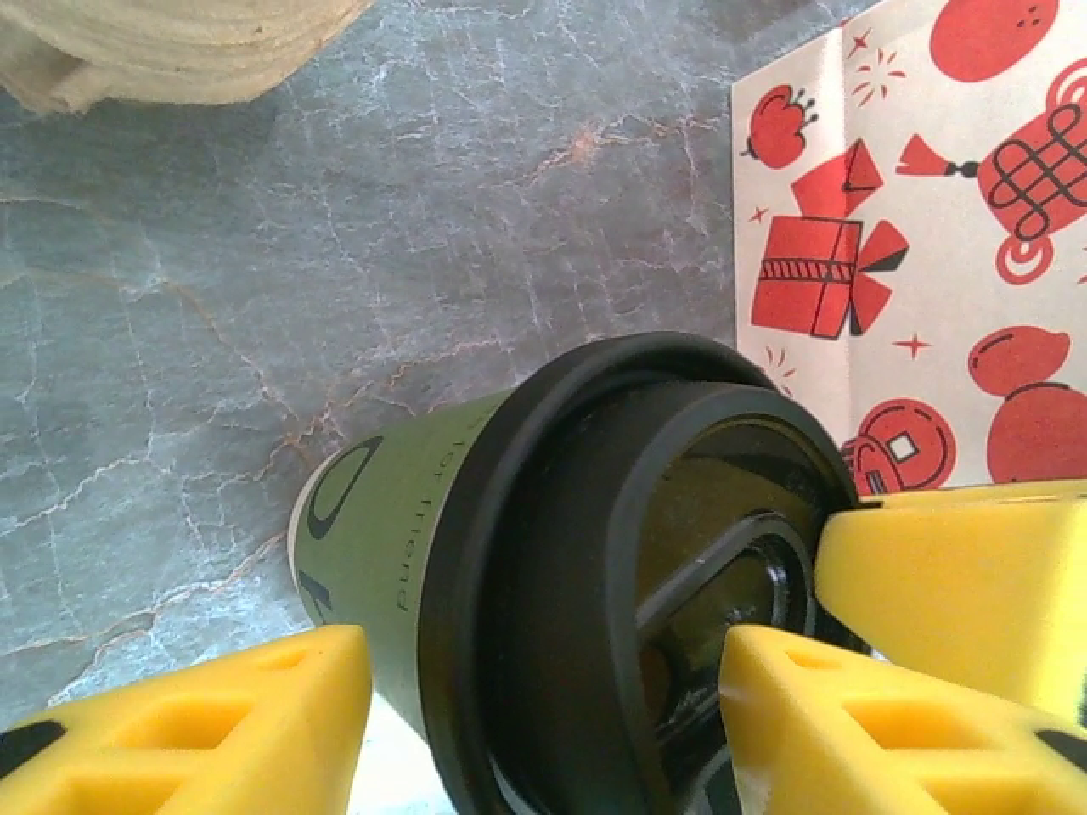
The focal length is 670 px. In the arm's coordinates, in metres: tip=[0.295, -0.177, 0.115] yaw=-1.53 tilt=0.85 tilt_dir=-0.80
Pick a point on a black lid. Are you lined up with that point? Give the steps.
Black lid: at (561, 562)
Where the gripper would land if it went straight down: (543, 656)
Gap right in the picture ≈ -0.006 m (measured parallel to the ground, though from here the point appears right of the landing spot)
Gap up in the picture ≈ 0.014 m
Picture right, in the arm's axes = (cos(yaw), sin(yaw)) = (cos(-1.53), sin(-1.53)) = (0.041, -0.999)
Picture up, in the arm's axes = (-sin(yaw), cos(yaw)) = (0.999, 0.041)
Move = gap right × picture right + gap up × picture up = -0.006 × (0.041, -0.999) + 0.014 × (0.999, 0.041) = (0.014, 0.007) m
New position = tip + move = (0.295, -0.177) + (0.014, 0.007) = (0.309, -0.170) m
Distance to move = √(0.014² + 0.007²) = 0.016 m
Lined up (within 0.02 m)? 0.016 < 0.02, so yes
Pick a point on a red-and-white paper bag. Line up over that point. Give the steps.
Red-and-white paper bag: at (926, 223)
Where the gripper would land if it went straight down: (543, 656)
Gap right in the picture ≈ 0.184 m
Gap up in the picture ≈ 0.107 m
Picture right, in the arm's axes = (cos(yaw), sin(yaw)) = (cos(-1.53), sin(-1.53)) = (0.041, -0.999)
Picture up, in the arm's axes = (-sin(yaw), cos(yaw)) = (0.999, 0.041)
Move = gap right × picture right + gap up × picture up = 0.184 × (0.041, -0.999) + 0.107 × (0.999, 0.041) = (0.114, -0.179) m
New position = tip + move = (0.295, -0.177) + (0.114, -0.179) = (0.409, -0.356) m
Distance to move = √(0.114² + (-0.179)²) = 0.212 m
Already lined up (within 0.02 m)? 0.212 ≥ 0.02, so no
